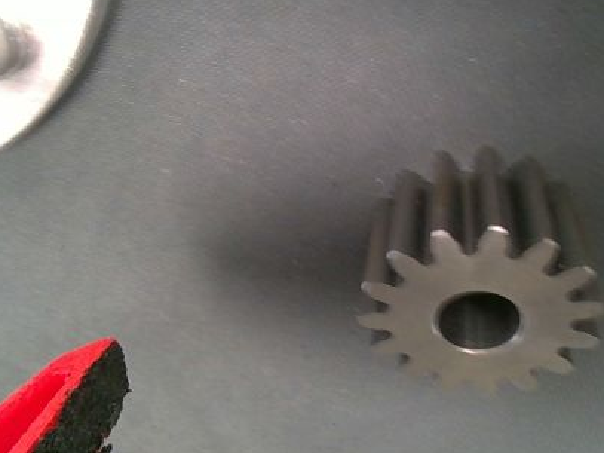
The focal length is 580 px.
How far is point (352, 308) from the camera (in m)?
0.136
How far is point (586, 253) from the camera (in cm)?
9.3
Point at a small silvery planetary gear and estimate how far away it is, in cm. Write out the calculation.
Position in the image: (477, 272)
Opposite edges: (368, 249), (595, 287)
Size in pixels = √((595 - 368)² + (287 - 249)²) = 230 px
Actual size ≈ 3.9 cm
Depth = focal length · actual size / size in pixels = 580 · 3.9 / 230 = 9.8 cm
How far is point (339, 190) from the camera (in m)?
0.117
